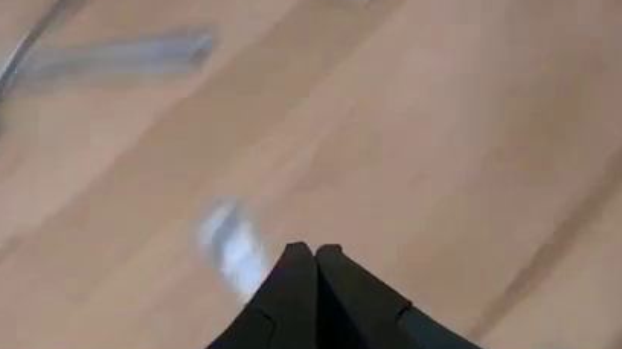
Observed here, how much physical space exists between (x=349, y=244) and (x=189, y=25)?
157 millimetres

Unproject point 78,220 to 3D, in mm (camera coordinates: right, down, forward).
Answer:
(-120, 24, 244)

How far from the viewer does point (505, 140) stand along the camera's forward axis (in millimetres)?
267

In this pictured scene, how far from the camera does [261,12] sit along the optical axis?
29.0 centimetres

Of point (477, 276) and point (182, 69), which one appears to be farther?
point (182, 69)

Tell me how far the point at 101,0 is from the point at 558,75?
10.49 inches

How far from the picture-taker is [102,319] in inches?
8.99

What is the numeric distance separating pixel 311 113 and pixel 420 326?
0.679 feet

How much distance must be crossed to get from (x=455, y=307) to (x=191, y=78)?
181 millimetres

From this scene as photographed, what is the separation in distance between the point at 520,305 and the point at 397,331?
0.638ft

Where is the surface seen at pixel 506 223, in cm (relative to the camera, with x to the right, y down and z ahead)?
(9.5, 2.4, 25.2)

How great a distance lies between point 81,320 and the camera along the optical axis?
22.8 centimetres

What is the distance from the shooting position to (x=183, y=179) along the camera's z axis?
25.4 cm

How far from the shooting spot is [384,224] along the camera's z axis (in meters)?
0.249

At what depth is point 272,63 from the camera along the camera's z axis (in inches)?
10.97

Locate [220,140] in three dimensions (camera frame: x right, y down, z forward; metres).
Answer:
(-0.049, -0.018, 0.261)

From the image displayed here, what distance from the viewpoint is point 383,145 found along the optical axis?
264mm

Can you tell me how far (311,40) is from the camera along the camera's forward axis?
285 mm

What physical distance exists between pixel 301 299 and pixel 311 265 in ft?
0.051
